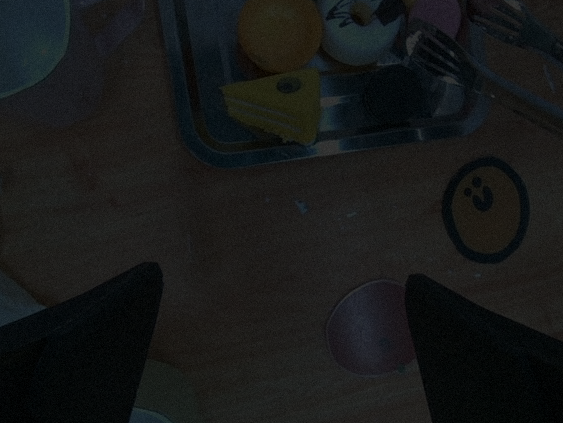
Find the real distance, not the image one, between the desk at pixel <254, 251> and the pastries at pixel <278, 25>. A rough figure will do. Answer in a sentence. That's roughly 17 cm.
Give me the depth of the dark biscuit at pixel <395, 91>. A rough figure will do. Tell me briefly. Estimated at 34 cm.
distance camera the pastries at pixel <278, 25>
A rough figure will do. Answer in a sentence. I'd say 31 cm.
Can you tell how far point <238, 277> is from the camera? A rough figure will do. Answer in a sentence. The depth is 33 cm.
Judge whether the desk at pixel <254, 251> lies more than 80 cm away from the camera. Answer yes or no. No.
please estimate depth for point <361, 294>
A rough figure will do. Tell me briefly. Around 35 cm.
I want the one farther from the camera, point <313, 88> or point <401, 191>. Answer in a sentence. Point <401, 191> is farther.
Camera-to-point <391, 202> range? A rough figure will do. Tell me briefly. 35 cm or so.
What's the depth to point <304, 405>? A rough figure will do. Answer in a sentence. It's 34 cm away.
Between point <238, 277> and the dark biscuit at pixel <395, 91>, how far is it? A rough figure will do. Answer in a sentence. I'd say 19 cm.
